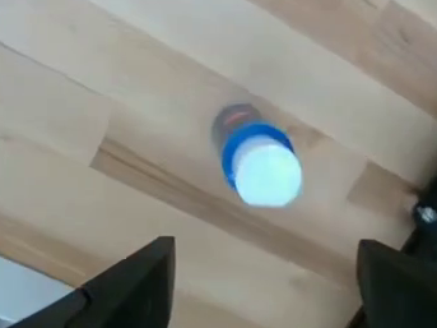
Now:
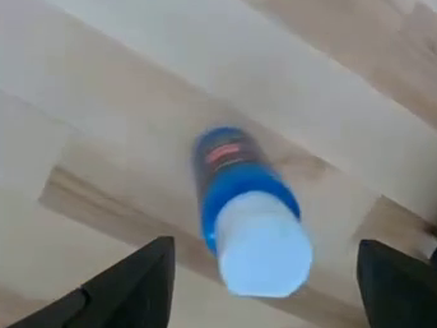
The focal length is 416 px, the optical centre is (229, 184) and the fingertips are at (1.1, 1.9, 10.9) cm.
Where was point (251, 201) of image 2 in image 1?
[256, 140]
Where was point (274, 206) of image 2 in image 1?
[275, 144]
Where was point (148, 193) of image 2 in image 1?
[178, 159]
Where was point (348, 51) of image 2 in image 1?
[335, 40]
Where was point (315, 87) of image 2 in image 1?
[310, 70]
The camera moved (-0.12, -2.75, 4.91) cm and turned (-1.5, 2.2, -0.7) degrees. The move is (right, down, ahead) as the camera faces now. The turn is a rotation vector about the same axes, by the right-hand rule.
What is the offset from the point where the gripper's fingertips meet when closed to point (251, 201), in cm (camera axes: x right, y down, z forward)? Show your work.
Match in image 1: (256, 140)
Lens distortion: small
With the camera's turn undone = (256, 140) rotated by (1.5, -2.2, 0.7) degrees = (241, 129)
Parallax in y = 129 − 201 = -72 px
Pixels from centre = 129 − 184 = -55 px
Depth = (focal length × move down − pixels from centre × move ahead) / parallax = (416 × (-2.75) − (-55) × 4.91) / (-72) = (-1144 − (-270.05)) / (-72) = -873.95 / (-72) = 12.1 cm
Right of the camera = (x − centre x) × depth / focal length = (251 − 229) × 12.1 / 416 = 0.6 cm
Down from the camera = (y − centre y) × depth / focal length = (201 − 184) × 12.1 / 416 = 0.5 cm
From the fingertips = (right, down, depth) − fingertips = (0.6, 0.5, 12.1) − (1.1, 1.9, 10.9) = (-0.5, -1.4, 1.2) cm
Would closing now pinch that exact spot? no
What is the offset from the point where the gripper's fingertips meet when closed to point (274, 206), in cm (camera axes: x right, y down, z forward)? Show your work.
Match in image 1: (275, 144)
Lens distortion: small
With the camera's turn undone = (275, 144) rotated by (1.5, -2.2, 0.7) degrees = (260, 134)
Parallax in y = 134 − 206 = -72 px
Pixels from centre = 134 − 184 = -50 px
Depth = (focal length × move down − pixels from centre × move ahead) / parallax = (416 × (-2.75) − (-50) × 4.91) / (-72) = (-1144 − (-245.5)) / (-72) = -898.5 / (-72) = 12.5 cm
Right of the camera = (x − centre x) × depth / focal length = (274 − 229) × 12.5 / 416 = 1.4 cm
Down from the camera = (y − centre y) × depth / focal length = (206 − 184) × 12.5 / 416 = 0.7 cm
From the fingertips = (right, down, depth) − fingertips = (1.4, 0.7, 12.5) − (1.1, 1.9, 10.9) = (0.3, -1.2, 1.6) cm
Would closing now pinch that exact spot? no
